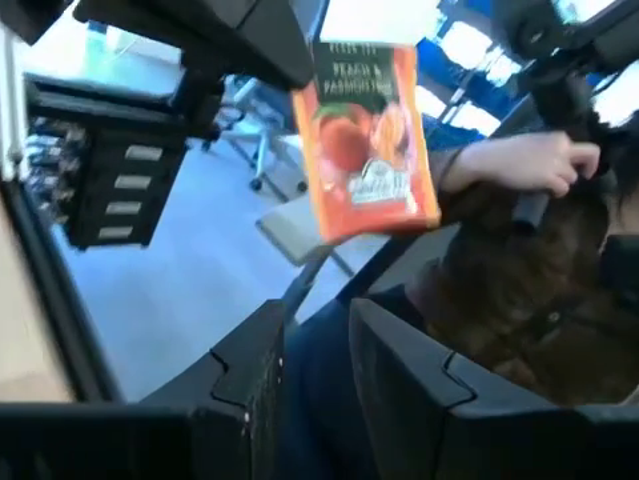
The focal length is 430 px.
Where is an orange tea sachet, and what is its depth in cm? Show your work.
Location: (358, 119)
Edge pixels: (349, 43), (377, 232)
Size in pixels = √((377 - 349)² + (232 - 43)²) = 191 px
Actual size ≈ 7.7 cm
Depth = focal length × actual size / size in pixels = 430 × 7.7 / 191 = 17.3 cm
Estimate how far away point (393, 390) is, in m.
0.081
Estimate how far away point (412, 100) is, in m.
0.181
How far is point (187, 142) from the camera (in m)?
0.568
